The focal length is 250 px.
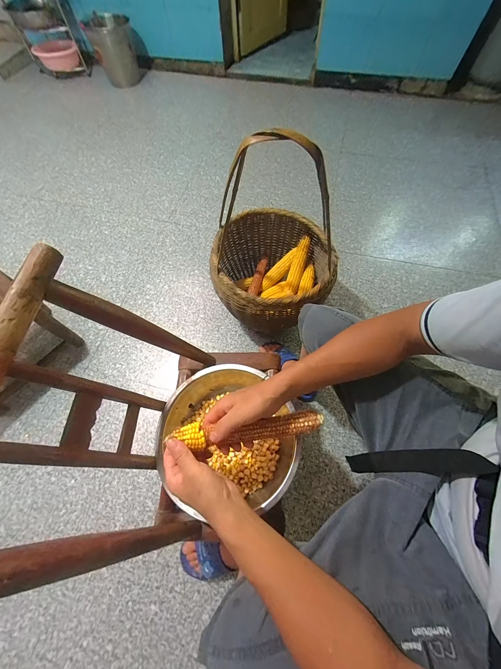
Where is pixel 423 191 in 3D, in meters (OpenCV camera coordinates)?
(0.937, -0.771, 1.340)

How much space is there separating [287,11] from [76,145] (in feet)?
5.509

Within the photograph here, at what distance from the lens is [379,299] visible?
3.389 feet

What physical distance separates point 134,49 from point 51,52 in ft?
1.802

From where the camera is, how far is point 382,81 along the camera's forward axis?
1.602 meters

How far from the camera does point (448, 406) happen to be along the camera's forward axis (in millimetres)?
406

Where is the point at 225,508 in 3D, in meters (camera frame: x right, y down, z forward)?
(-0.032, 0.225, 0.321)

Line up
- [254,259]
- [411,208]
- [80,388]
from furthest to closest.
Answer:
[411,208] > [254,259] > [80,388]

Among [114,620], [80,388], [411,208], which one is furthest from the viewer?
[411,208]

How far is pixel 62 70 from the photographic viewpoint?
1642 millimetres

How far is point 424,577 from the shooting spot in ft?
1.086

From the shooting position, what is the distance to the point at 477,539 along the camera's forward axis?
298 millimetres

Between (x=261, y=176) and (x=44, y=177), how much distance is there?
116.9 cm

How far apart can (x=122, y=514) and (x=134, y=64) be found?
2.432m

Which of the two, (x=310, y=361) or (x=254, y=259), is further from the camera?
(x=254, y=259)

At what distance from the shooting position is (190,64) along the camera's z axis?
1650mm

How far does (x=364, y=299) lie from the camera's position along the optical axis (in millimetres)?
1036

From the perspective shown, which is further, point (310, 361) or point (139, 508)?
point (139, 508)

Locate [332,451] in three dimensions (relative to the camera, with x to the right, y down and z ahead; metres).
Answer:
(0.263, 0.376, 0.798)

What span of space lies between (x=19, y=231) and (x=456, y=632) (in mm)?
1829

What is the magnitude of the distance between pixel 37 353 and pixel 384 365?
1189 millimetres

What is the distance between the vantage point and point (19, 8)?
1386mm
